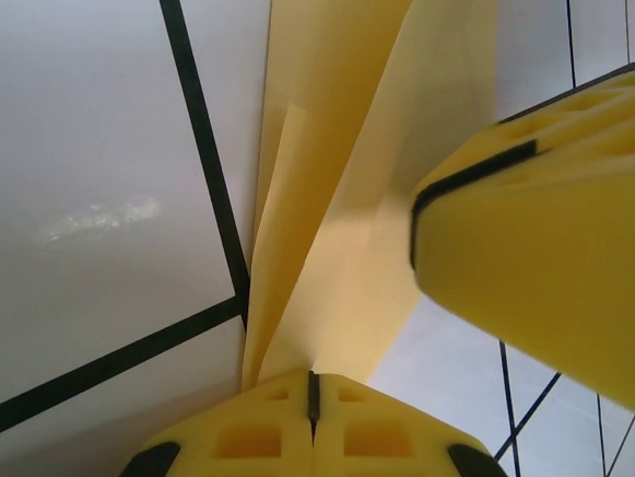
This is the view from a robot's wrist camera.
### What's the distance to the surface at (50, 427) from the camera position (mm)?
64 mm.

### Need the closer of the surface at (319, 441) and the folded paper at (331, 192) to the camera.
The surface at (319, 441).

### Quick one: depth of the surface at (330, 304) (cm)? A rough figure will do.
10 cm.

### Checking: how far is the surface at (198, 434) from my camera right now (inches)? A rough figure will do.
3 in.

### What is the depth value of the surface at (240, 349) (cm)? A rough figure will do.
9 cm.

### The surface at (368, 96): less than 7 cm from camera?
No.

